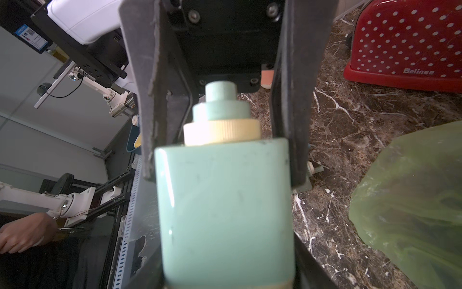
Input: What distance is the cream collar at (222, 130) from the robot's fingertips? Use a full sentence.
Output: The straight-line distance between the gripper tips and the cream collar at (222, 130) is 6.5 centimetres.
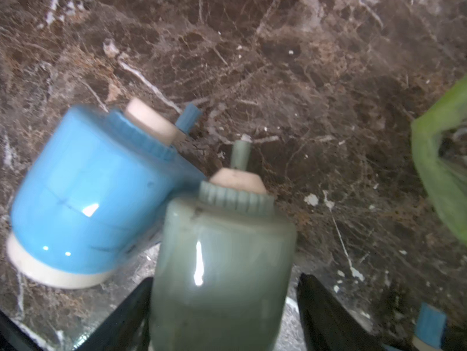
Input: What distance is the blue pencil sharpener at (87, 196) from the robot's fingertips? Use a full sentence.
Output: The straight-line distance between the gripper tips and the blue pencil sharpener at (87, 196) is 7.2 centimetres.
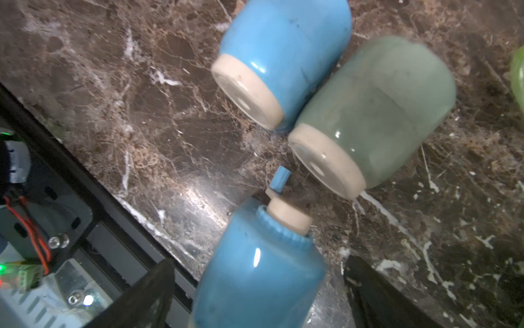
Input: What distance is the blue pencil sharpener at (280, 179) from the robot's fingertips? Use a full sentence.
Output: The straight-line distance between the gripper tips and the blue pencil sharpener at (280, 179) is 6.5 centimetres.
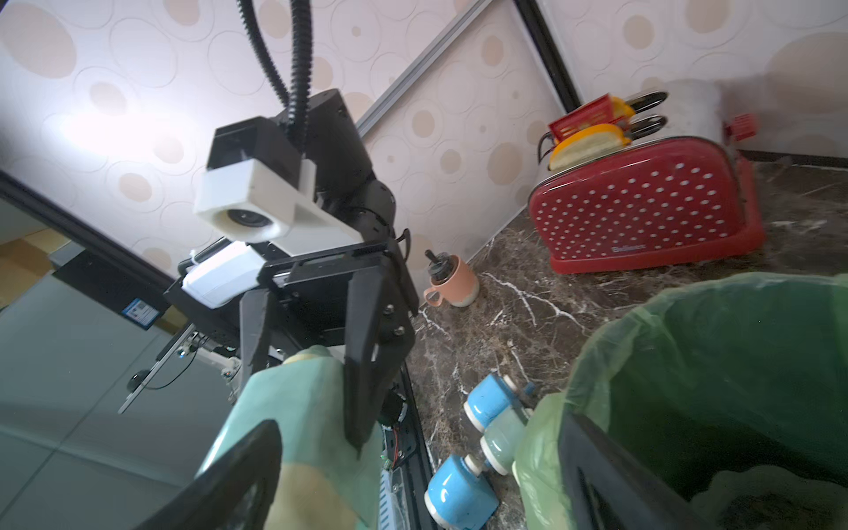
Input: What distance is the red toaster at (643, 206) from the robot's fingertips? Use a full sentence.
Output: The straight-line distance between the gripper tips and the red toaster at (643, 206) is 44.3 centimetres.
